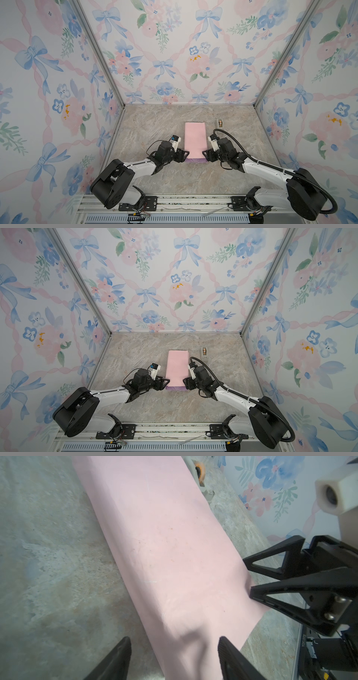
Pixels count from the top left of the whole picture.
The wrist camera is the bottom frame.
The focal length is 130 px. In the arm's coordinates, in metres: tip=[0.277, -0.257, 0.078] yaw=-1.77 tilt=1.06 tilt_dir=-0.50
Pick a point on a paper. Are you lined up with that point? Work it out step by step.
Paper: pixel (164, 553)
Going straight down, the gripper lands at: (173, 643)
Error right in the image ≈ -0.016 m
Error up in the image ≈ 0.067 m
Image right, in the arm's axes = (cos(yaw), sin(yaw)) = (cos(-1.77), sin(-1.77)) = (-0.198, -0.980)
Image up, in the arm's axes = (-sin(yaw), cos(yaw)) = (0.980, -0.198)
Move = error right · image right + error up · image up = -0.016 · (-0.198, -0.980) + 0.067 · (0.980, -0.198) = (0.069, 0.002) m
Goal = tip + move = (0.277, -0.257) + (0.069, 0.002) = (0.346, -0.255) m
Length of the move = √(0.069² + 0.002²) = 0.069 m
Lined up (within 0.02 m)? 0.069 ≥ 0.02, so no
